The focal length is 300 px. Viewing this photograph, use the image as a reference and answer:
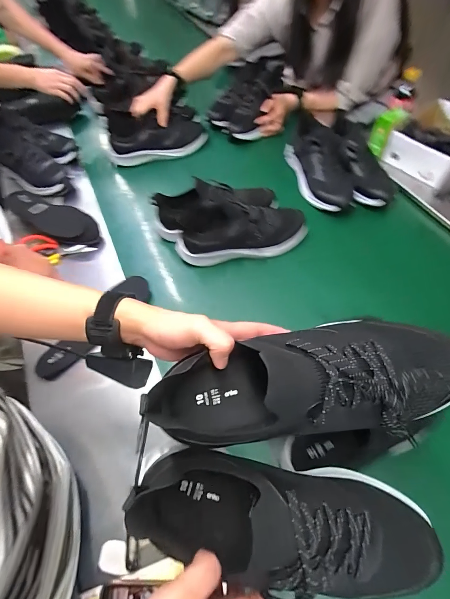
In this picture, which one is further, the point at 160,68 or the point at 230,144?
the point at 160,68

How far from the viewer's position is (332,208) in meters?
0.787

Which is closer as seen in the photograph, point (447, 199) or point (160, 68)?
point (447, 199)

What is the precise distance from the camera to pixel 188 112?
3.346 feet

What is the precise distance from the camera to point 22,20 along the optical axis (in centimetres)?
90.8

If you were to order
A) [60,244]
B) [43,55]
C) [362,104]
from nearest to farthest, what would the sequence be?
[60,244], [362,104], [43,55]

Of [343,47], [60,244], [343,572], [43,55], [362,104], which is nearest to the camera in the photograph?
[343,572]

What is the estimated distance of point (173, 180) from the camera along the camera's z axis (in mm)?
1021

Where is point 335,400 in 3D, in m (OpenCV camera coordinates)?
(0.087, 0.080, 0.235)

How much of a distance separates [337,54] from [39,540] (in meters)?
1.300

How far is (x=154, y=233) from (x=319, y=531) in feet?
2.282

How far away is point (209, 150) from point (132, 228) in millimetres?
415

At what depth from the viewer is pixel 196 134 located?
3.285ft

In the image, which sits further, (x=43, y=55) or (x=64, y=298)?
(x=43, y=55)

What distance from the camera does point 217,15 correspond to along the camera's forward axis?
1.493m

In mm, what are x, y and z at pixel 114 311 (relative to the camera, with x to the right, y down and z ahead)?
(-108, 11, 290)

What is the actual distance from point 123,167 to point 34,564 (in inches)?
38.35

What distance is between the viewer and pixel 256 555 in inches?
9.92

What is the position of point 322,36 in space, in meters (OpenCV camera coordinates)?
(0.315, -0.849, 0.947)

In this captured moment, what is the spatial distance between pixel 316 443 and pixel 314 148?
73.5 centimetres

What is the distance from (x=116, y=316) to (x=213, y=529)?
24.0cm

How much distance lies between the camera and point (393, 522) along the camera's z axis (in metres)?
0.303

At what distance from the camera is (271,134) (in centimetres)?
101.0
